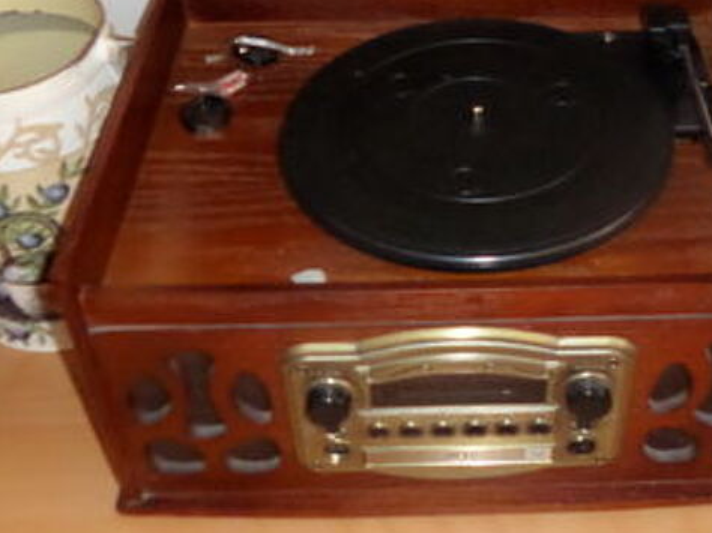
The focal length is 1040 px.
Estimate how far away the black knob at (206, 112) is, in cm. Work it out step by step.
Opposite edges: (179, 114), (232, 114)
Physical size ≈ 3.9 cm
Size in the image = 232 - 179 = 53 px
Depth = focal length × physical size / size in the image = 1040 × 3.9 / 53 = 76.5 cm
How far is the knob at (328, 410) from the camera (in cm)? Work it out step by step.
Opposite edges: (328, 380), (328, 433)
Physical size ≈ 3.4 cm
Size in the image = 433 - 380 = 53 px
Depth = focal length × physical size / size in the image = 1040 × 3.4 / 53 = 66.7 cm
